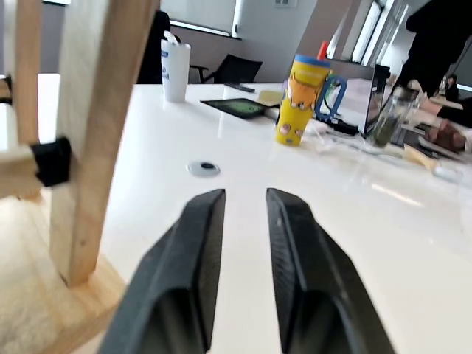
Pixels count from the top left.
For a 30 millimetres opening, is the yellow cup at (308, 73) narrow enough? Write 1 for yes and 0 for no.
0
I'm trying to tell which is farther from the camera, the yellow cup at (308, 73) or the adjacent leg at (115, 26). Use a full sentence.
For the yellow cup at (308, 73) versus the adjacent leg at (115, 26), the deeper object is the yellow cup.
